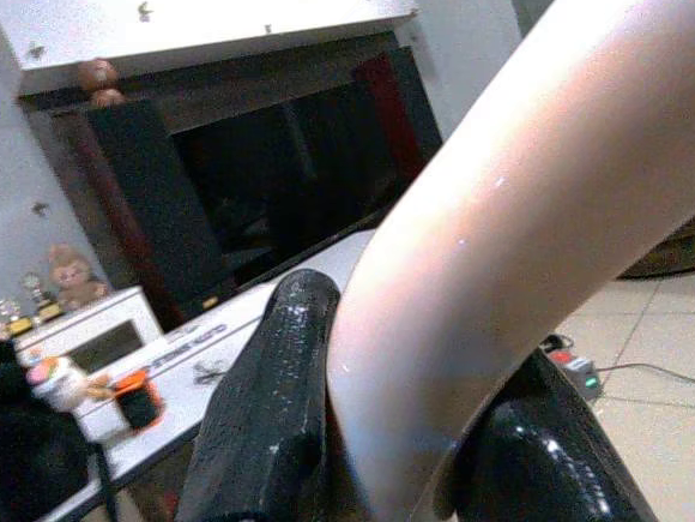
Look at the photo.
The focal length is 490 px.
(1) distance from the surface at (388, 468) to the surface at (515, 441)?
Solution: 1.6 cm
(2) Depth reading at the surface at (417, 370)?
Solution: 5.9 cm
(3) What's the depth of the surface at (515, 441) in this frame?
Solution: 6.0 cm
